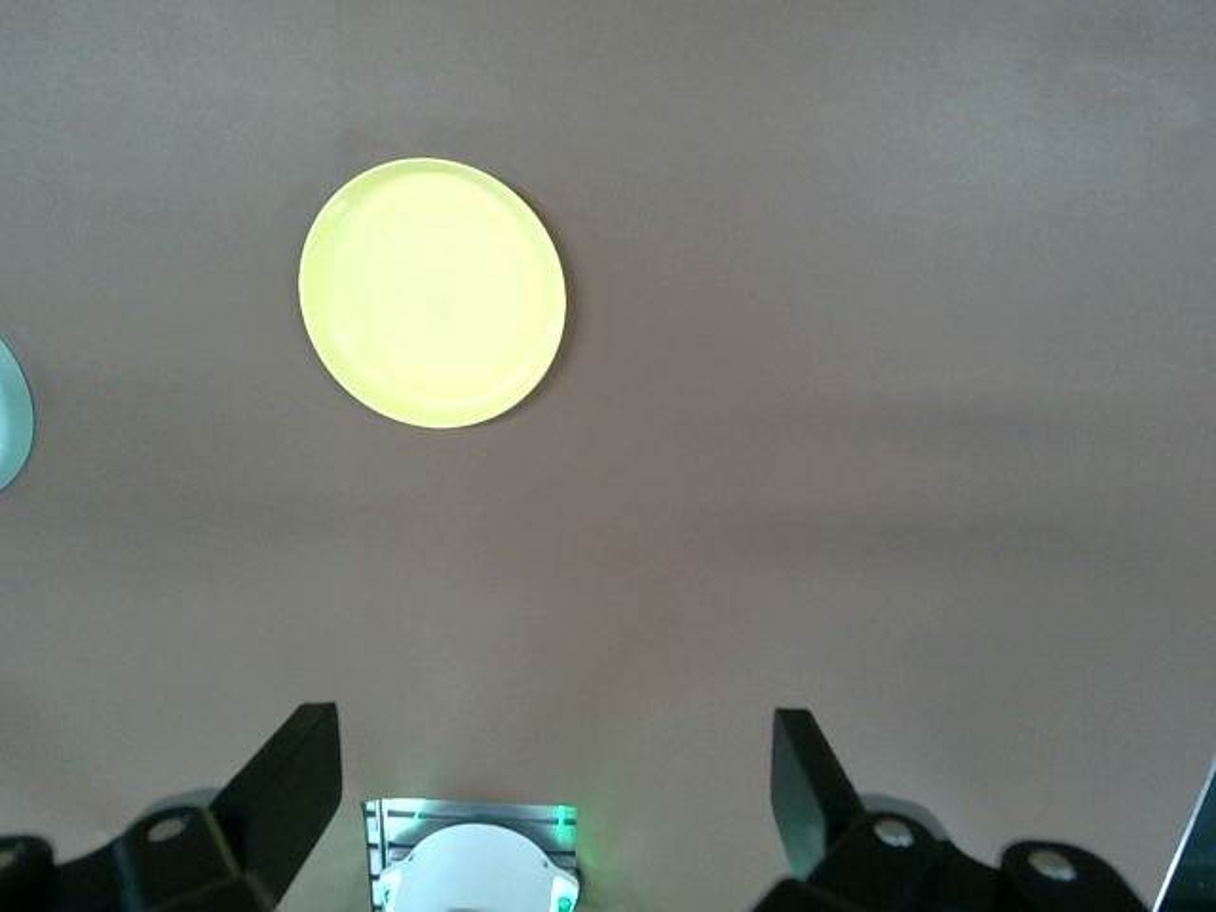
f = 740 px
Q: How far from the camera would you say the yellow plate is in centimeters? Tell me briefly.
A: The distance from the camera to the yellow plate is 52.5 centimetres.
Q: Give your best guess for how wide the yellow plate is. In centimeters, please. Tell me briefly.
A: The span of the yellow plate from edge to edge is 18.6 centimetres.
